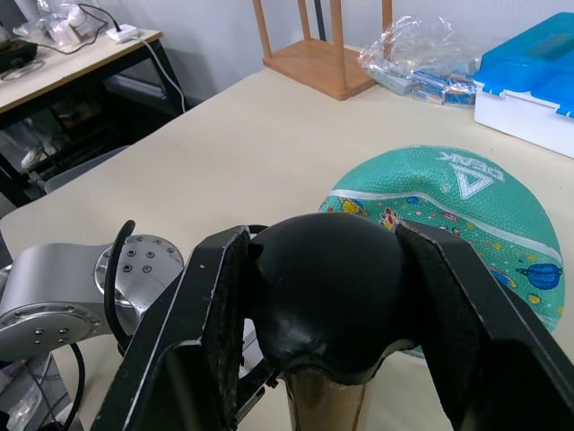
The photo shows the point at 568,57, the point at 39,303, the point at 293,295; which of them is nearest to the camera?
the point at 293,295

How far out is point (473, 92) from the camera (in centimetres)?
51.5

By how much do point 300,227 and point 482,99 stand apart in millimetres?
495

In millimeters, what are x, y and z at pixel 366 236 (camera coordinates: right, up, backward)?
(19, -6, -83)

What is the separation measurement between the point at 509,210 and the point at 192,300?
232 millimetres

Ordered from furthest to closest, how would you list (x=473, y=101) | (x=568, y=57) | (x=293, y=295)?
(x=473, y=101) → (x=568, y=57) → (x=293, y=295)

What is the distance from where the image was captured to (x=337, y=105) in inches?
24.68

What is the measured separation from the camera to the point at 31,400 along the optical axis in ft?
3.281

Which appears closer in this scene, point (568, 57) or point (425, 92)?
point (568, 57)

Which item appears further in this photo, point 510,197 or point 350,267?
point 510,197

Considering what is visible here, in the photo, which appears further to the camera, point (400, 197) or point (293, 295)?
point (400, 197)

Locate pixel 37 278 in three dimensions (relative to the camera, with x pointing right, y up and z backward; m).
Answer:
(-0.164, -0.043, -0.223)

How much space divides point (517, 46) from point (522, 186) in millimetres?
325

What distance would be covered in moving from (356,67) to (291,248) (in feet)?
2.183

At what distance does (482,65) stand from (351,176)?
32.2 centimetres

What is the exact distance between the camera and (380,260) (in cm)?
7.7

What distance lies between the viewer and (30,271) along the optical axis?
0.227 metres

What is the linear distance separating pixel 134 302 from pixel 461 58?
0.593 m

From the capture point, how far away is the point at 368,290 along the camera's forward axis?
71 millimetres

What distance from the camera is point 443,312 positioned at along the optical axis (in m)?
0.067

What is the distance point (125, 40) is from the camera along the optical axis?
1313mm

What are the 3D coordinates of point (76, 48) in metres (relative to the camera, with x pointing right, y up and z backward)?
(-0.874, 0.674, -1.410)

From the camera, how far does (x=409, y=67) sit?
594mm
